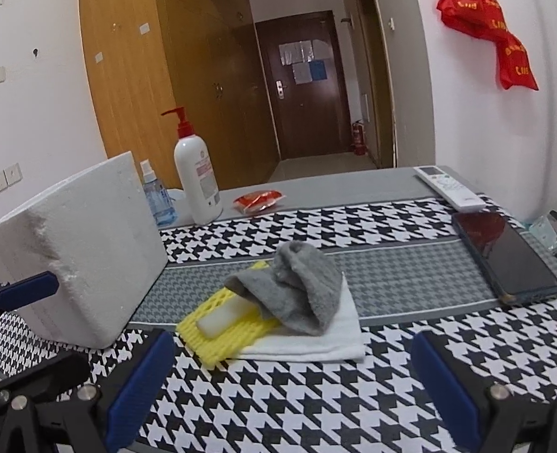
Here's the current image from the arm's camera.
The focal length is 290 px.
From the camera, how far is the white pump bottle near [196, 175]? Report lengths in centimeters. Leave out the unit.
43.3
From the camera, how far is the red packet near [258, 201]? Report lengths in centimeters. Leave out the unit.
44.7
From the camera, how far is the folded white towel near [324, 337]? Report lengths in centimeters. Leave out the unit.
20.0
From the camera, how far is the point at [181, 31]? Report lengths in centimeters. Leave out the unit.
137.1
